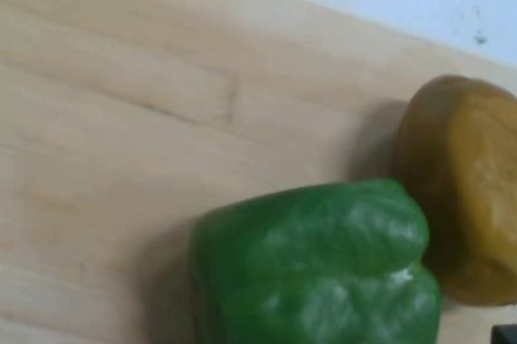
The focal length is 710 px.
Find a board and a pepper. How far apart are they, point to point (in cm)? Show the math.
Board: pixel (39, 119), depth ≈ 27.1 cm
Pepper: pixel (309, 275), depth ≈ 22.4 cm
Gap in the image plane ≈ 11.2 cm
Depth gap = 27.1 − 22.4 = 4.7 cm
Distance = √(gap in the image plane² + depth gap²) = √(11.2² + 4.7²) = 12.1 cm
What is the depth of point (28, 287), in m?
0.260
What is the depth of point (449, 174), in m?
0.253
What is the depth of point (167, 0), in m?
0.292
